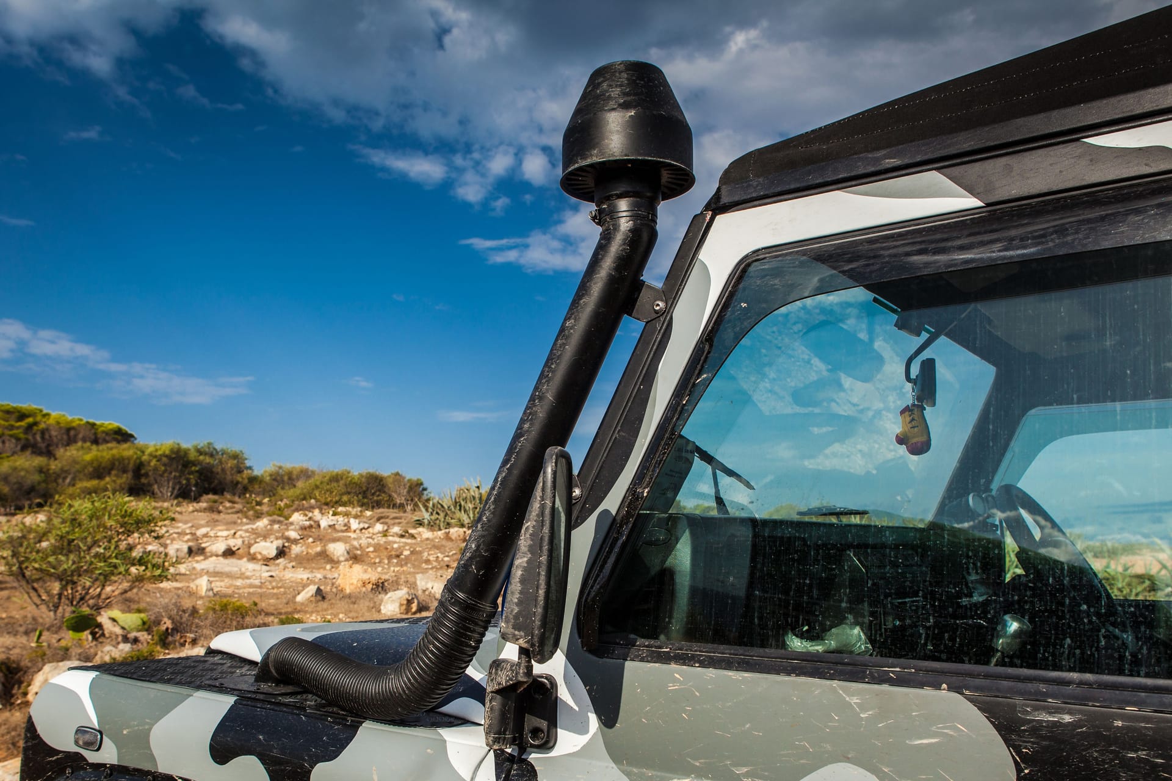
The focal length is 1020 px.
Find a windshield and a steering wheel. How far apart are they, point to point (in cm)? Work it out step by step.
Windshield: at (825, 415), depth ≈ 159.8 cm
Steering wheel: at (1055, 553), depth ≈ 141.4 cm
Gap in the image plane ≈ 33.3 cm
Depth gap = 159.8 - 141.4 = 18.4 cm
Total distance = √(gap in the image plane² + depth gap²) = √(33.3² + 18.4²) = 38.0 cm
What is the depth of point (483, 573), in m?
1.71
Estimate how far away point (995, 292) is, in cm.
151.2
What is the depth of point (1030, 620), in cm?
139.4
